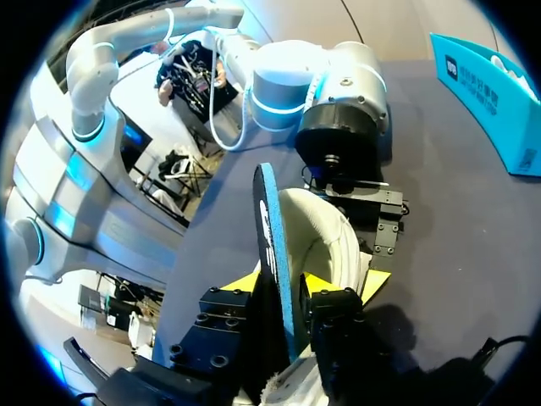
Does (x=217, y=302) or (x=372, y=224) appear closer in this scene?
(x=217, y=302)

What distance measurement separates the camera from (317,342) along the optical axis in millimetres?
60

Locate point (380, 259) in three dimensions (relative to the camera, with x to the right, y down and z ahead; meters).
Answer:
(0.093, 0.048, 0.125)

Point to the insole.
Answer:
(273,228)

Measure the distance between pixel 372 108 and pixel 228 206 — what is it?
300 mm

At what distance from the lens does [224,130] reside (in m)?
1.21

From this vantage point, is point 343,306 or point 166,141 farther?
point 166,141

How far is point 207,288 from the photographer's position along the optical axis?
0.862 ft

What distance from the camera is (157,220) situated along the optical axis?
2.065 ft

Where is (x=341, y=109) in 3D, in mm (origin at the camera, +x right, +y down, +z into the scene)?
(51, -68, 110)

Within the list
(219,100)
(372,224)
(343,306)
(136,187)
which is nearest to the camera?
(343,306)

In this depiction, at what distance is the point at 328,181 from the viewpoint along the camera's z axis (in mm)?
167

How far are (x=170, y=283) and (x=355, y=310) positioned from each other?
15.46 inches

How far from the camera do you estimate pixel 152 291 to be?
960 mm

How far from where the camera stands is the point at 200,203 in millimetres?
426

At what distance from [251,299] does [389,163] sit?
244mm

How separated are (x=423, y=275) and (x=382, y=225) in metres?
0.08

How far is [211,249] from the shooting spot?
31.0 cm
